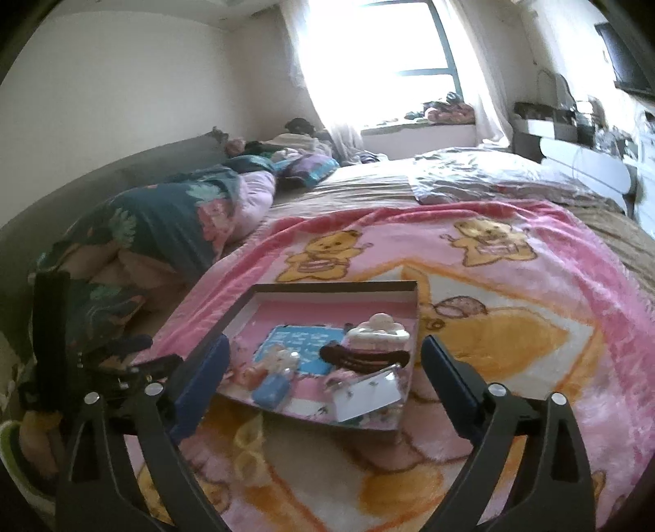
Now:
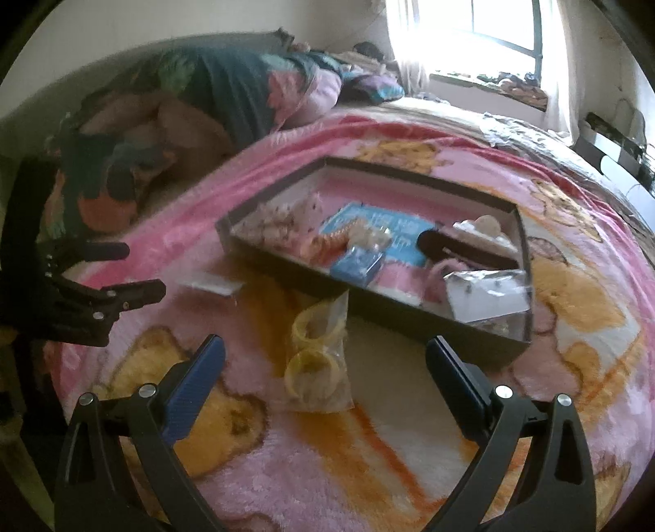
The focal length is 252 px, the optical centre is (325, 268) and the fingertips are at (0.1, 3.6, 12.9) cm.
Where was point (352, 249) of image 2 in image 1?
[268, 377]
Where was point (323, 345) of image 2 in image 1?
[251, 448]
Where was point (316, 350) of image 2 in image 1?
[248, 452]
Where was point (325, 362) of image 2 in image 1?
[254, 458]
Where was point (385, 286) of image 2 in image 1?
[298, 398]
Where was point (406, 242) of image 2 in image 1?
[316, 354]
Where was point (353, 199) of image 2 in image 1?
[279, 321]
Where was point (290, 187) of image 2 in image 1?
[229, 323]
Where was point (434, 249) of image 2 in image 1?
[334, 359]
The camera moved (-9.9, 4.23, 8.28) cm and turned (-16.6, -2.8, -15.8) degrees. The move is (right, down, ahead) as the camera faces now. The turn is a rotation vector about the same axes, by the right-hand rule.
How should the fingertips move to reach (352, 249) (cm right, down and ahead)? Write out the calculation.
In image 1: (268, 377)
Lens distortion: too large to triangulate
Depth ≈ 21.7 cm
Right of the camera = (x - centre x) × depth / focal length = (352 - 325) × 21.7 / 252 = 2.3 cm
Down from the camera = (y - centre y) × depth / focal length = (249 - 268) × 21.7 / 252 = -1.6 cm
Offset = (right, down, depth) - fingertips = (2.3, -1.6, 21.7) - (0.1, 3.6, 12.9) = (2.2, -5.2, 8.8) cm
Between the fingers? no
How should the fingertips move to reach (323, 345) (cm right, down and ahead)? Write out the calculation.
In image 1: (251, 448)
Lens distortion: too large to triangulate
Depth ≈ 15.6 cm
Right of the camera = (x - centre x) × depth / focal length = (323 - 325) × 15.6 / 252 = -0.1 cm
Down from the camera = (y - centre y) × depth / focal length = (345 - 268) × 15.6 / 252 = 4.8 cm
Offset = (right, down, depth) - fingertips = (-0.1, 4.8, 15.6) - (0.1, 3.6, 12.9) = (-0.2, 1.2, 2.7) cm
Between the fingers? no
